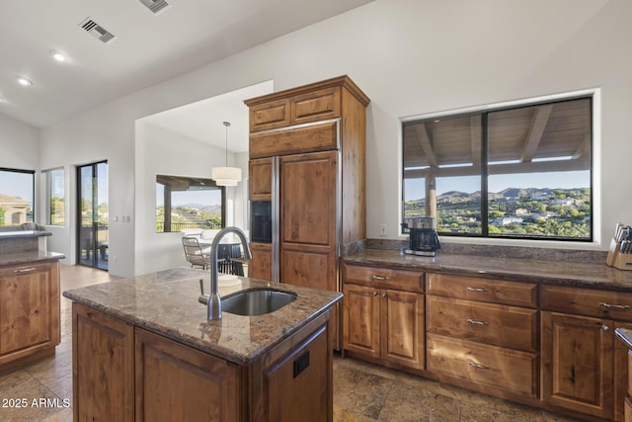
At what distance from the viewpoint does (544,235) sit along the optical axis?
242 cm

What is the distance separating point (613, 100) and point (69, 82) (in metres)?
7.40

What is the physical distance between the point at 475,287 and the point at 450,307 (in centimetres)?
23

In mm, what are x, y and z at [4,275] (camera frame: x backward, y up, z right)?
(-2219, -505, -2453)

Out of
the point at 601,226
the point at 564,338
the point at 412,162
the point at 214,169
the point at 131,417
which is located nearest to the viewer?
the point at 131,417

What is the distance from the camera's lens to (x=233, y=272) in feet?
16.9

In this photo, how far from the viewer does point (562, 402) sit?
1758 mm

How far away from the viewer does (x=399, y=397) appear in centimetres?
203

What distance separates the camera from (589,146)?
2.29 meters

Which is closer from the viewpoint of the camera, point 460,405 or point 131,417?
point 131,417

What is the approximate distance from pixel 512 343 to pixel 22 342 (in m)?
3.79

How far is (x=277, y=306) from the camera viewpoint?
4.99 feet

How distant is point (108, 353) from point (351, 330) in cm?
176

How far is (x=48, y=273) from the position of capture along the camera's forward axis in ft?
8.12

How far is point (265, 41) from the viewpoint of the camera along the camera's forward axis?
3.54m

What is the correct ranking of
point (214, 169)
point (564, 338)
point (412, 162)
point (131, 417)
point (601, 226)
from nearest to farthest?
point (131, 417), point (564, 338), point (601, 226), point (412, 162), point (214, 169)

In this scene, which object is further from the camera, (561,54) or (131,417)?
(561,54)

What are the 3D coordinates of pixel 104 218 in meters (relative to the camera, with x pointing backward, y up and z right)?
(-6.07, -0.17, -4.56)

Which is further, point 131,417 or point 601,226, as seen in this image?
point 601,226

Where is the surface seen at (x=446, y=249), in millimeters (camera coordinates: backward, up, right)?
(-2625, -359, 1219)

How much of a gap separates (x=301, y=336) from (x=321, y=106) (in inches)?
79.6

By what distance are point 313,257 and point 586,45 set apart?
8.99 ft

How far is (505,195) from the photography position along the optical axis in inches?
101
